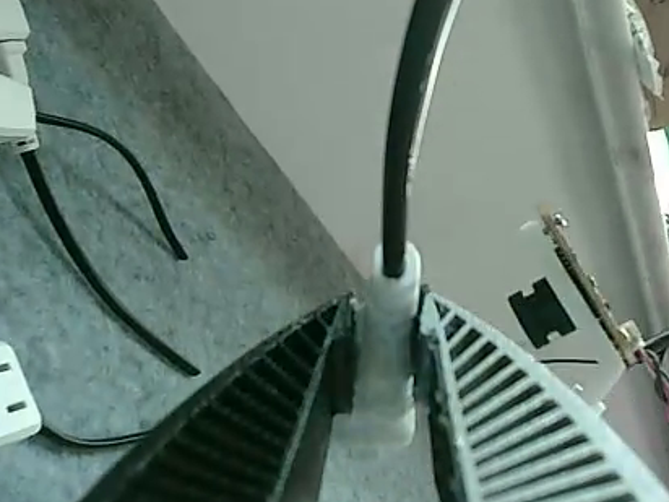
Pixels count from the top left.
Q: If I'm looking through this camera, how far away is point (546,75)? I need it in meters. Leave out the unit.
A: 0.509
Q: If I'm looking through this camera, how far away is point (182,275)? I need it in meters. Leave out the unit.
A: 0.371
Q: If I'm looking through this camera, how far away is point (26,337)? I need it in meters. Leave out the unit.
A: 0.262
